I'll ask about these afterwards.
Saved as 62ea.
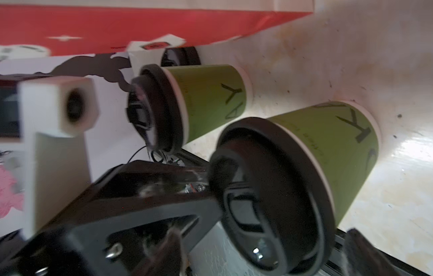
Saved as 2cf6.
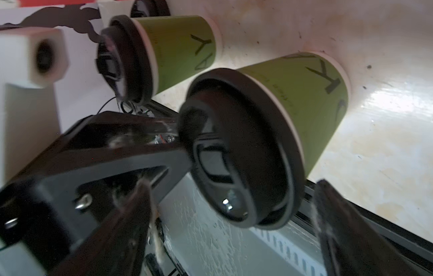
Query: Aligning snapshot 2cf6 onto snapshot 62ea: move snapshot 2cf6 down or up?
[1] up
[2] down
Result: 2
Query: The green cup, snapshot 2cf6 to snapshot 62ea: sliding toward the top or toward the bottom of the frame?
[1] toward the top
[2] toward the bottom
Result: 2
